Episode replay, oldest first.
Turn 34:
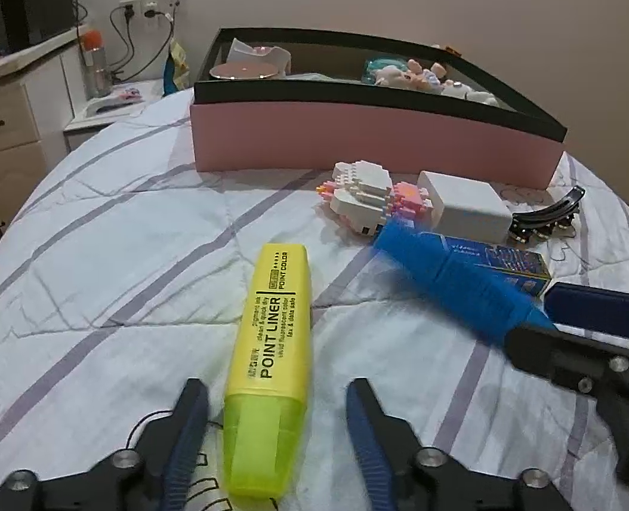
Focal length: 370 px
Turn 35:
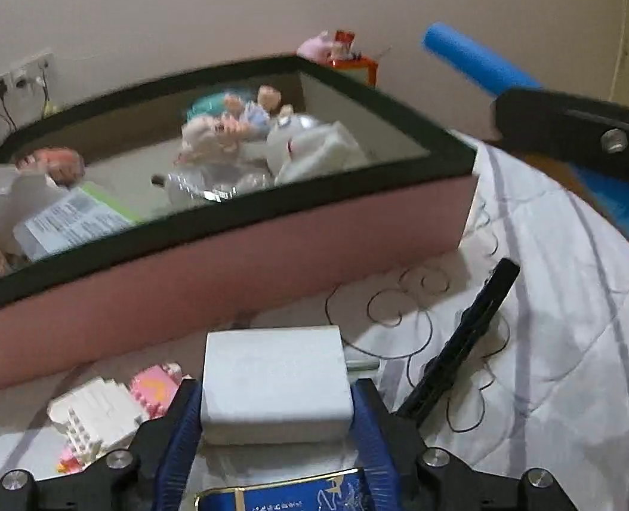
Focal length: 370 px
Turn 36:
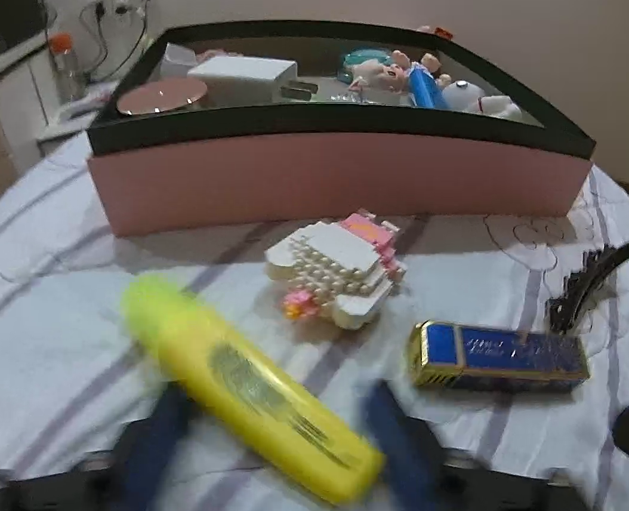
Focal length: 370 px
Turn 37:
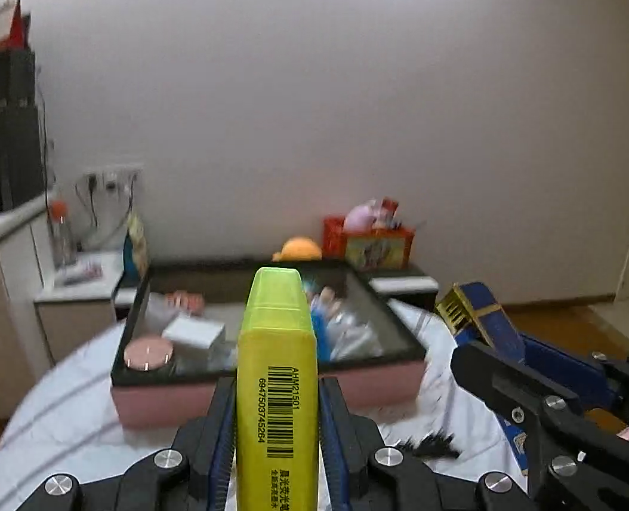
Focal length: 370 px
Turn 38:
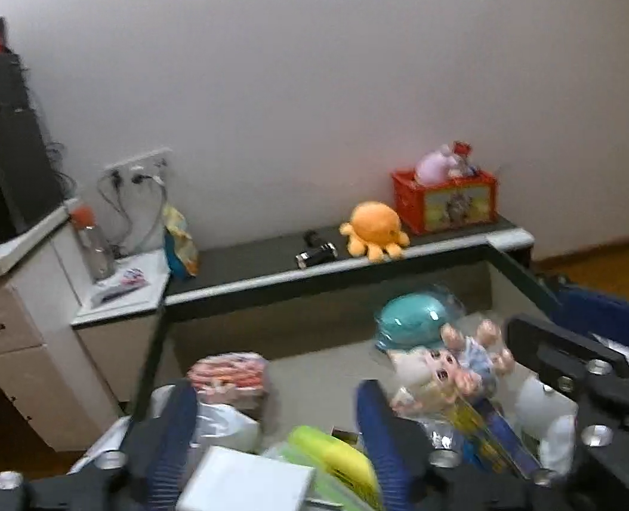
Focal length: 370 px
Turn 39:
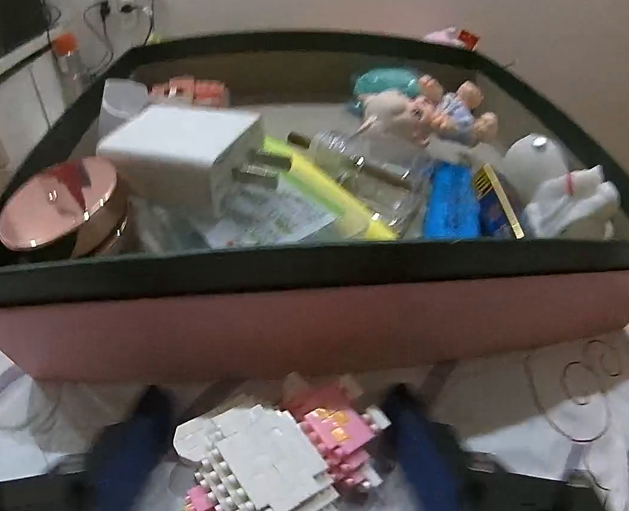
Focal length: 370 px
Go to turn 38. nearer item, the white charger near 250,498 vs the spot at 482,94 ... white charger near 250,498
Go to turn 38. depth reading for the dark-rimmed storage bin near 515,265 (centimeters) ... 25.1
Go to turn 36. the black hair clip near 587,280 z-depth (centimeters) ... 14.7
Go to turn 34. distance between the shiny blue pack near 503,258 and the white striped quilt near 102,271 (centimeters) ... 18.6
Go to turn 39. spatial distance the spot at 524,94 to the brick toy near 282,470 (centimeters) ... 26.3
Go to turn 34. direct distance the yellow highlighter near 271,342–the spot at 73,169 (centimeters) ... 19.9
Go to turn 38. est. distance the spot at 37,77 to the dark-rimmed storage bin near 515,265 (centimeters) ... 141.5
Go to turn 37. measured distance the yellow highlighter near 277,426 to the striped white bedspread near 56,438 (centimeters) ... 26.4
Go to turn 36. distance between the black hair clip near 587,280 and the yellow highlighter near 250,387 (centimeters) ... 16.6
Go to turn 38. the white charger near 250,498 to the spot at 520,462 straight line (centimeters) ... 12.9
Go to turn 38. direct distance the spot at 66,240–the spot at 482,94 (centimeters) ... 154.1
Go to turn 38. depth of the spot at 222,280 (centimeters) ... 104.6
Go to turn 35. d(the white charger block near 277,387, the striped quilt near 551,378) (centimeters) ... 12.2
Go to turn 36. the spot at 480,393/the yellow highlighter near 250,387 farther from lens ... spot at 480,393
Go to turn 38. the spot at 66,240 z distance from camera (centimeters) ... 96.4
